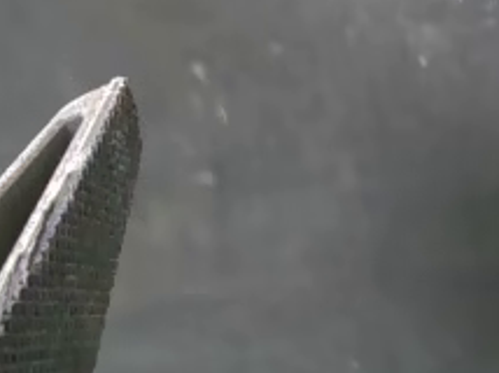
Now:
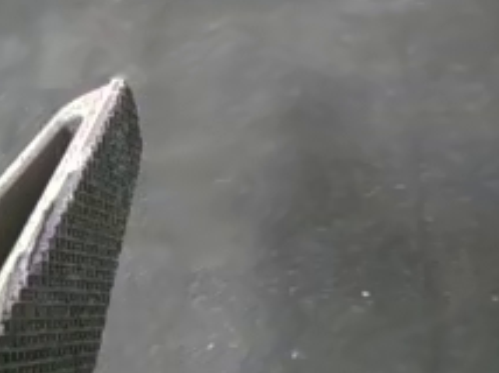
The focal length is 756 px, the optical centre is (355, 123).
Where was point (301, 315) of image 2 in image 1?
out of view
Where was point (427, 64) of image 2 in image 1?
[382, 224]
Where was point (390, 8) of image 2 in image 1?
[359, 188]
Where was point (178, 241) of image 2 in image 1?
[236, 338]
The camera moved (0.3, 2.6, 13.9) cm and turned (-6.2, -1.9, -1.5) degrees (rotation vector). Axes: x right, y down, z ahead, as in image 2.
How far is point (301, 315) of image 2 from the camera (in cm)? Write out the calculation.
In image 1: out of view, so can't triangulate
Depth ~ 18.4 cm
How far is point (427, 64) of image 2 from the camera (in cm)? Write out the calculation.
In image 1: (382, 224)
Lens distortion: small
With the camera's turn undone = (382, 224) rotated by (6.2, 1.9, 1.5) degrees = (405, 143)
Shift in y = 143 - 64 = 79 px
Pixels from centre = 143 - 123 = 20 px
Depth = (focal length * move down - pixels from centre * move ahead) / shift = (756 * 2.6 - 20 * 13.9) / 79 = (1965.6 - 278) / 79 = 1687.6 / 79 = 21.4 cm
